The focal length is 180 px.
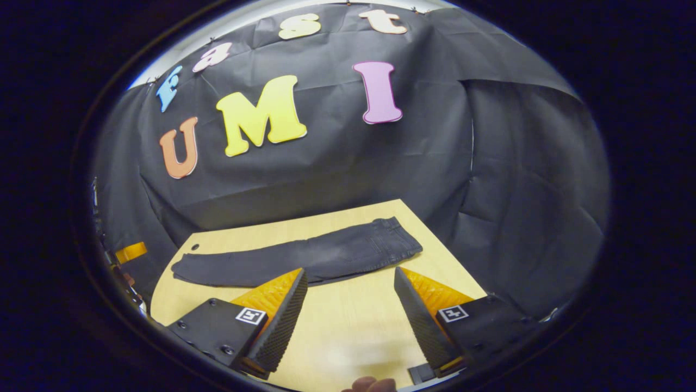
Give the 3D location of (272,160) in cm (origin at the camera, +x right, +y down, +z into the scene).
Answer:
(-29.7, -17.8, 60.9)

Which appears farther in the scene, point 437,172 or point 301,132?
point 437,172

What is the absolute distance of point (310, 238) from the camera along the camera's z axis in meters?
0.555

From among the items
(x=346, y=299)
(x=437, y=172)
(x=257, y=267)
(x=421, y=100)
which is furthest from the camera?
(x=437, y=172)

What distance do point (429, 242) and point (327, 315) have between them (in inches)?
14.51

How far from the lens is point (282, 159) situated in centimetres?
61.3

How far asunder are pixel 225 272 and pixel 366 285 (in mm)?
450

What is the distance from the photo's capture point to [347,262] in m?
0.432

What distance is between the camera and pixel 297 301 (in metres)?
0.106

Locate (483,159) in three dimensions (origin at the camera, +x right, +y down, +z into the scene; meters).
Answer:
(0.663, -0.231, 0.650)

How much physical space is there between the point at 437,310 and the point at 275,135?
0.692m

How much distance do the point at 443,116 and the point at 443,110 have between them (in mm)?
35

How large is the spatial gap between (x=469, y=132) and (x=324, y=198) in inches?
31.26

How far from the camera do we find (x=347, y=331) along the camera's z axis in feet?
0.843

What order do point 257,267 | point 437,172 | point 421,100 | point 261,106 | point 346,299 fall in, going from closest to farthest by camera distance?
point 346,299 < point 257,267 < point 261,106 < point 421,100 < point 437,172

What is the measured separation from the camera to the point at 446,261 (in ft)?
1.276

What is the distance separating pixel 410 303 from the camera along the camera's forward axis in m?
0.096

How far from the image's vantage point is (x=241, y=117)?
1.688ft

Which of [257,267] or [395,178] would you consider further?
[395,178]

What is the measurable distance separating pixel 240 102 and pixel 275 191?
1.520 feet

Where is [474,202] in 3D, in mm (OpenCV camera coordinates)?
(678, 8, 765)

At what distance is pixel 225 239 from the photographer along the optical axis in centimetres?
62.3
